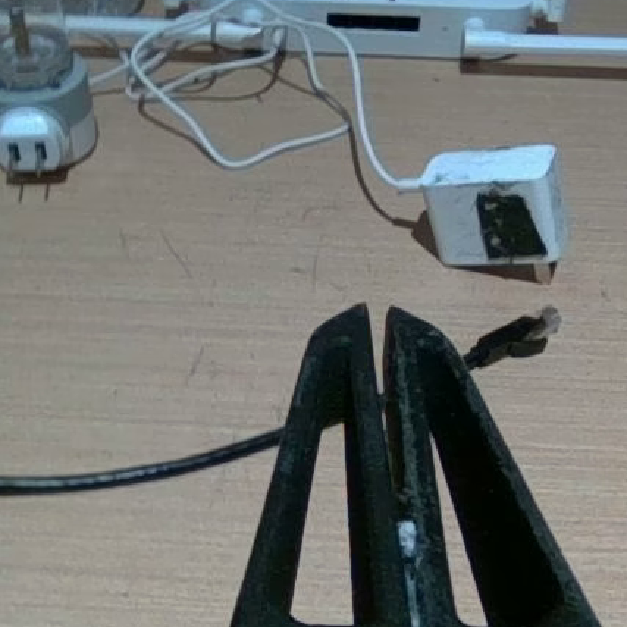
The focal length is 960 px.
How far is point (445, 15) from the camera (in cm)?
56.9
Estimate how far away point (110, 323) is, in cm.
40.9
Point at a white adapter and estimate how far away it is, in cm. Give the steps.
Pixel: (492, 187)
Opposite edges: (427, 214), (561, 202)
Size in pixels = √((561 - 427)² + (214 - 202)²) = 135 px
True size ≈ 5.9 cm
Distance from the camera = focal length · true size / size in pixels = 960 · 5.9 / 135 = 42.0 cm
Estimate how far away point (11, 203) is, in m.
0.470
